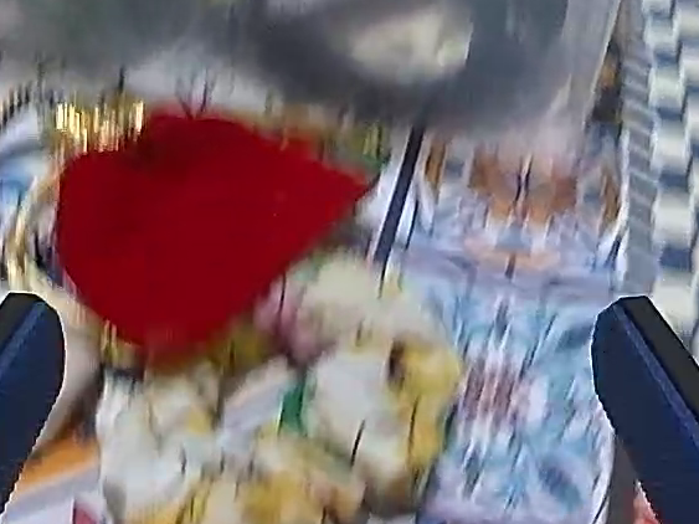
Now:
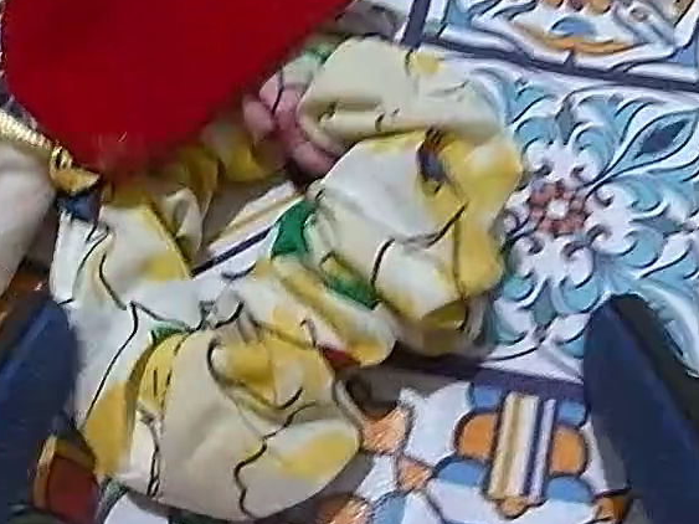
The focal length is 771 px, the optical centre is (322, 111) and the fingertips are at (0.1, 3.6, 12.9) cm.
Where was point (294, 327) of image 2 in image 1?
[293, 480]
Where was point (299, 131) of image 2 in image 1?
[296, 327]
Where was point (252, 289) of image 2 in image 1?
[264, 449]
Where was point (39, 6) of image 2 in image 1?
[90, 212]
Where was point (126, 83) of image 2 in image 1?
[162, 284]
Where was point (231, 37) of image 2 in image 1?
[245, 255]
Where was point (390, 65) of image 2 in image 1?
[367, 284]
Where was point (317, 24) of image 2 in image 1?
[311, 240]
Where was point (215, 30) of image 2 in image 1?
[233, 248]
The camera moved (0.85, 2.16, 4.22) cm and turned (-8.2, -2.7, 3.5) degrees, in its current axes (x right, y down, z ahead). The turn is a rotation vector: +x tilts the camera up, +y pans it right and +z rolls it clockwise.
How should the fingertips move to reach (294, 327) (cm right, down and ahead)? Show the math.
Same point in image 1: (293, 480)
Lens distortion: noticeable, but triangulation still works here
With the camera's turn undone = (293, 480) rotated by (8.2, 2.7, -3.5) degrees = (348, 352)
Shift in x = 348 - 294 = 54 px
Pixels from centre = 348 - 322 = 26 px
Depth = (focal length * move right - pixels from centre * move ahead) / shift = (771 * 0.85 - 26 * 4.22) / 54 = (655.35 - 109.72) / 54 = 545.63 / 54 = 10.1 cm
Right of the camera = (x - centre x) * depth / focal length = (294 - 322) * 10.1 / 771 = -0.4 cm
Down from the camera = (y - centre y) * depth / focal length = (327 - 111) * 10.1 / 771 = 2.8 cm
From the fingertips = (right, down, depth) - fingertips = (-0.4, 2.8, 10.1) - (0.1, 3.6, 12.9) = (-0.5, -0.8, -2.8) cm
Between the fingers? maybe
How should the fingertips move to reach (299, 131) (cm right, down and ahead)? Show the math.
Same point in image 1: (296, 327)
Lens distortion: too large to triangulate
Estimated depth ≈ 13.5 cm
Right of the camera = (x - centre x) * depth / focal length = (299 - 322) * 13.5 / 771 = -0.4 cm
Down from the camera = (y - centre y) * depth / focal length = (131 - 111) * 13.5 / 771 = 0.4 cm
From the fingertips = (right, down, depth) - fingertips = (-0.4, 0.4, 13.5) - (0.1, 3.6, 12.9) = (-0.5, -3.2, 0.6) cm
Between the fingers? no
